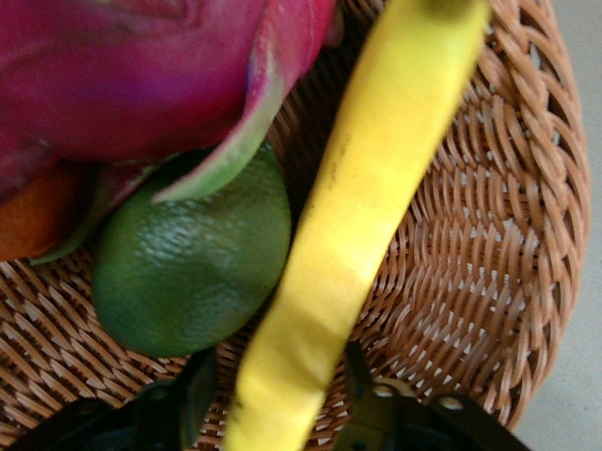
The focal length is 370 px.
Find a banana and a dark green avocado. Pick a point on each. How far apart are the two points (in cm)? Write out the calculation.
Banana: at (357, 217), depth ~ 12.4 cm
Dark green avocado: at (188, 272), depth ~ 11.1 cm
Offset across the image ~ 5.6 cm
Depth offset = 12.4 - 11.1 = 1.3 cm
Distance = sqrt(offset across the image**2 + depth offset**2) = sqrt(5.6**2 + 1.3**2) = 5.7 cm
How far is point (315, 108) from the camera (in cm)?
15.5
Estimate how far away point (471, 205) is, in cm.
13.3
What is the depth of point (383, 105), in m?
0.107
